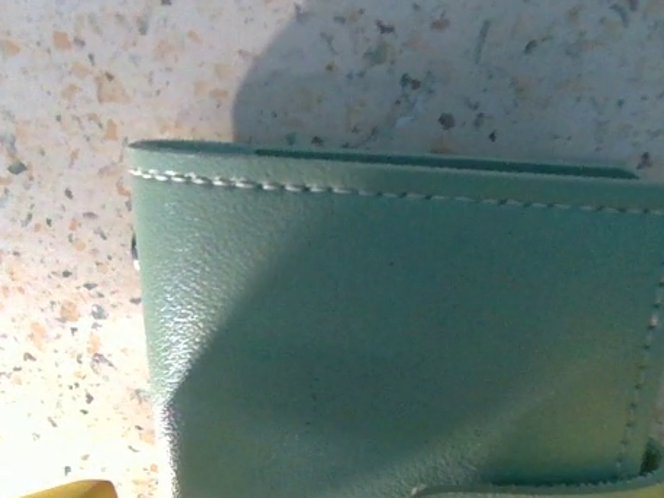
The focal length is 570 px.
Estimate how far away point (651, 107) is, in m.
0.080
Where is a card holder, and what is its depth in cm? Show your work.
Pixel: (412, 380)
Endpoints: (154, 390), (658, 390)
Size in the image = 658 - 154 = 504 px
Real size ≈ 7.1 cm
Distance from the camera = focal length * real size / size in the image = 570 * 7.1 / 504 = 8.0 cm
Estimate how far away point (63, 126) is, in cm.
9.2
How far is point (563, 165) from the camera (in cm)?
8.0
